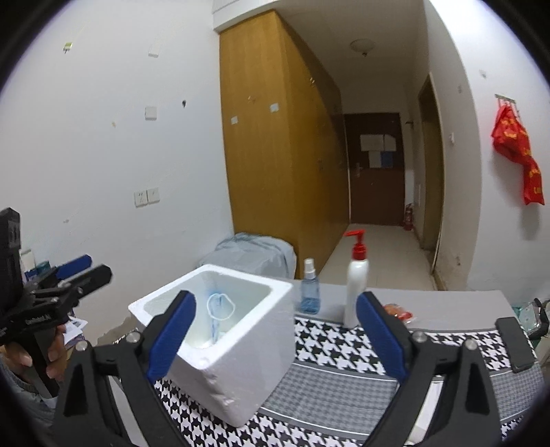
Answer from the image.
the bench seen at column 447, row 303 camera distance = 37.4 cm
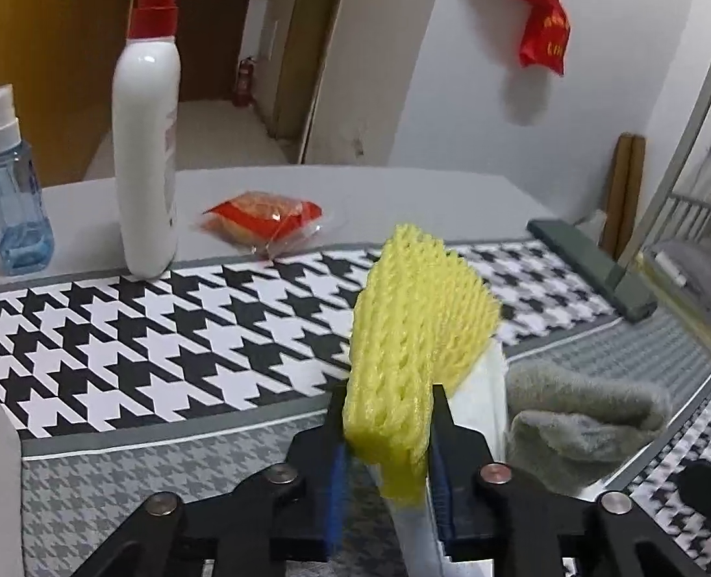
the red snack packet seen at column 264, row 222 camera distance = 27.8 cm
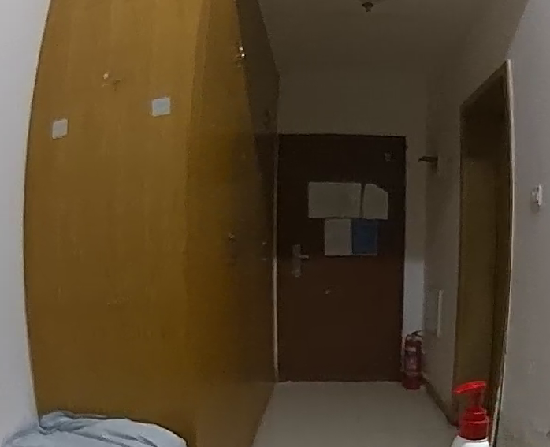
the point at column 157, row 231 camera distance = 146.6 cm
